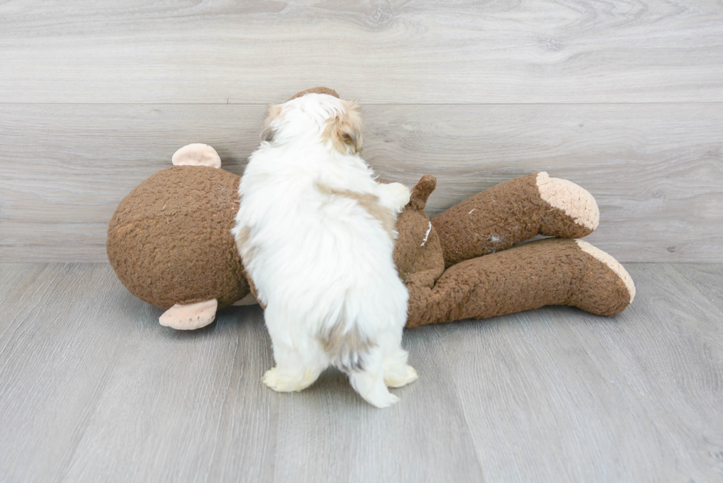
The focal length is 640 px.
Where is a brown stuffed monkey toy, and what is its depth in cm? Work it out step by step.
Position in the image: (427, 251)
Edges: (110, 237), (626, 273)
Size in pixels = √((626 − 110)² + (273 − 237)²) = 517 px
True size ≈ 52.0 cm
Depth = focal length × true size / size in pixels = 640 × 52.0 / 517 = 64.4 cm
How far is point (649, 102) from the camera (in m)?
0.69
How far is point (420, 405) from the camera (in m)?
0.55
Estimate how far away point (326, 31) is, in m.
0.64
